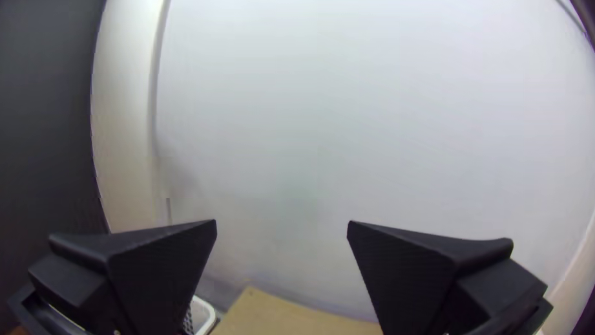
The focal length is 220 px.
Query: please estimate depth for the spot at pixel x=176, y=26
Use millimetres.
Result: 500
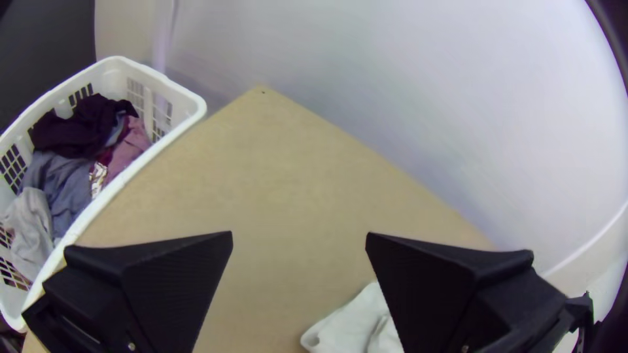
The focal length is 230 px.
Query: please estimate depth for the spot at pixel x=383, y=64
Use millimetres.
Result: 414
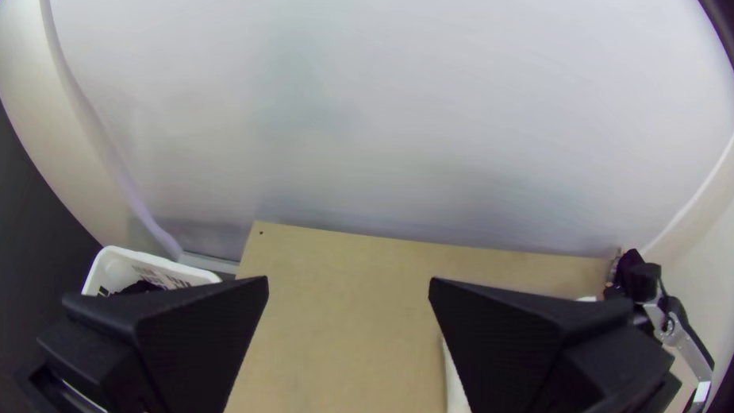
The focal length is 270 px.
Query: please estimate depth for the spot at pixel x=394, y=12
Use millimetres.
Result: 294
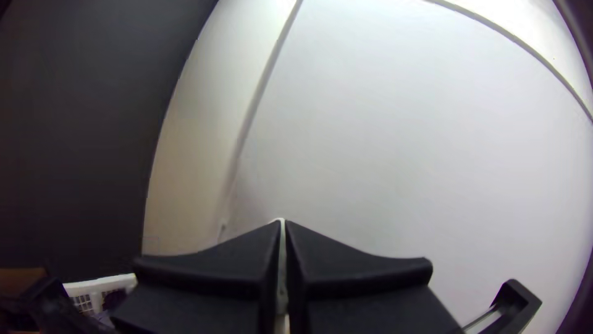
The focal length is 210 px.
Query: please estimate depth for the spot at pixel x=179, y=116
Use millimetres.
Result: 907
